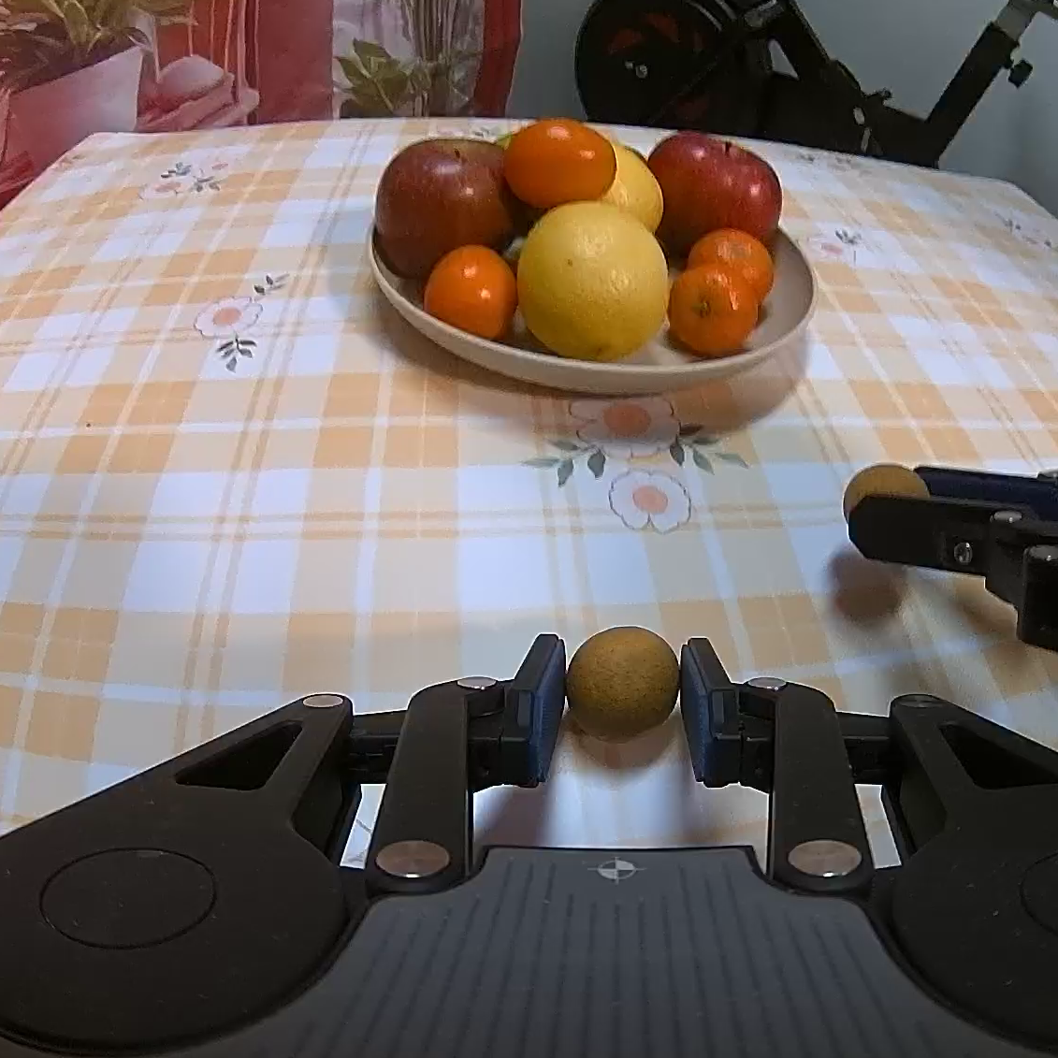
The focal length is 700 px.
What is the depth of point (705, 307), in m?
0.258
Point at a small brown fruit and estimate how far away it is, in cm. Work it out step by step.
Position in the image: (622, 681)
Endpoints: (623, 627), (623, 740)
Span in the image = 740 - 627 = 113 px
Physical span: about 2.5 cm
Distance = focal length * physical span / span in the image = 700 * 2.5 / 113 = 15.5 cm
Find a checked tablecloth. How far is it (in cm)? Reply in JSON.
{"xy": [164, 509], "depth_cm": 19.2}
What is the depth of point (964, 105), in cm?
95.7
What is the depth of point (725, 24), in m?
1.101
